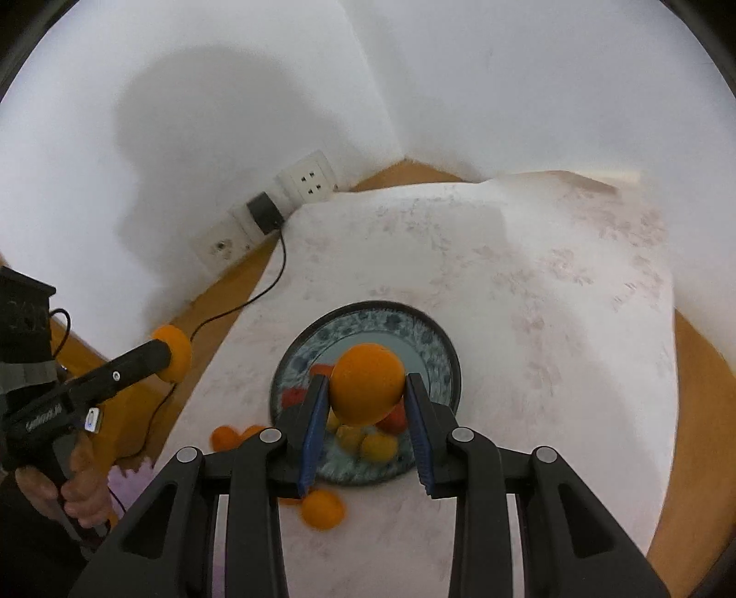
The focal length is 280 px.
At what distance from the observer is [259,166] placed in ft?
1.28

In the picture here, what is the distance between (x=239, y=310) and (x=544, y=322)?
0.39 m

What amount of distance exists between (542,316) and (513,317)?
0.095 ft

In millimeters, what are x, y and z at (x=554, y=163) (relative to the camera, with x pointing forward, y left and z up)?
(232, -206, 159)

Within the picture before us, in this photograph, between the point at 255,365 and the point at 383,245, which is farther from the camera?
the point at 383,245

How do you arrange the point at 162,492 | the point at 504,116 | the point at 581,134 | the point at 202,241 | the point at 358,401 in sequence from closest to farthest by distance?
the point at 162,492, the point at 358,401, the point at 581,134, the point at 504,116, the point at 202,241

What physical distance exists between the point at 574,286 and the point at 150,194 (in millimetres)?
576

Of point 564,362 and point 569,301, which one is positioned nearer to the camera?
point 564,362

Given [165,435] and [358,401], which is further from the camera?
[165,435]

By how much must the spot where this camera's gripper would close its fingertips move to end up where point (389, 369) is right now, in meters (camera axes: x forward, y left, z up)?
(-0.015, -0.008, 0.011)

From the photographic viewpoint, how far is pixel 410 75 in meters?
0.31

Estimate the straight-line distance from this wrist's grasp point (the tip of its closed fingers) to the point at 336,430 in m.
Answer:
0.11

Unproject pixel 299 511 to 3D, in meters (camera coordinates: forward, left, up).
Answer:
(0.194, 0.059, -0.175)

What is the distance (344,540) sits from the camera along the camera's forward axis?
0.556 ft

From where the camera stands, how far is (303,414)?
91 mm

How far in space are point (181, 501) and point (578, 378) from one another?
258mm

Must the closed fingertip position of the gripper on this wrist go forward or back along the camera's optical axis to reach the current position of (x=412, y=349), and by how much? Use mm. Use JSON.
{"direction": "forward", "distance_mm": 122}

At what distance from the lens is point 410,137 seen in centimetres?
44.1

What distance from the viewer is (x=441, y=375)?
0.725ft

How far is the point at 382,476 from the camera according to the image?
18.1 centimetres

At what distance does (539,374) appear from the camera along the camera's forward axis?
198 mm

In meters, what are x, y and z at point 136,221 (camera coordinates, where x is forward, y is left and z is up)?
(0.329, 0.374, 0.141)

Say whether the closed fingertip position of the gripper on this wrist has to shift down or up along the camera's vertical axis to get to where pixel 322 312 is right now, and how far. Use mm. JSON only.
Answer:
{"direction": "up", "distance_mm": 31}

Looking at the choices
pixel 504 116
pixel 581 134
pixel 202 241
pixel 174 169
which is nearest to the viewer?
pixel 581 134

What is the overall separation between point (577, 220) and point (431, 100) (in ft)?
0.86

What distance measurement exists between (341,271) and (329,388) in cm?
25.1

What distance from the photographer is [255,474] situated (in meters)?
0.06
